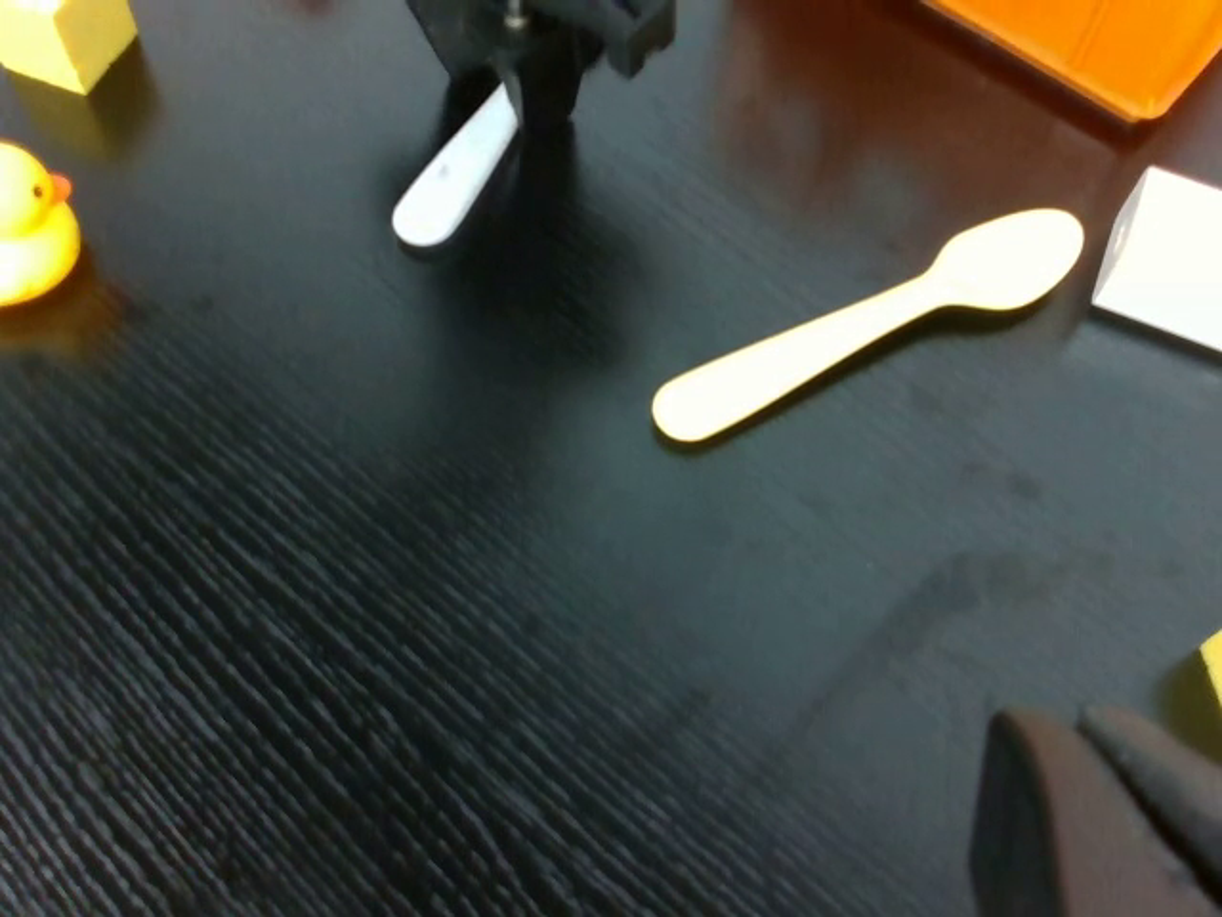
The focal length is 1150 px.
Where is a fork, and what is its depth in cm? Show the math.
Pixel: (455, 174)
Endpoints: (440, 151), (484, 187)
Apparent span = sqrt((484 - 440)**2 + (187 - 151)**2) = 57 px
Actual span ~ 2.1 cm
Distance = focal length * actual span / apparent span = 1150 * 2.1 / 57 = 42.4 cm
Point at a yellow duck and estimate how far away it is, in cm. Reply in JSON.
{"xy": [31, 230], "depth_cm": 35.7}
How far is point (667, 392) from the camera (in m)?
0.375
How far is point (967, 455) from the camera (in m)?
0.376
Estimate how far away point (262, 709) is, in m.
0.320
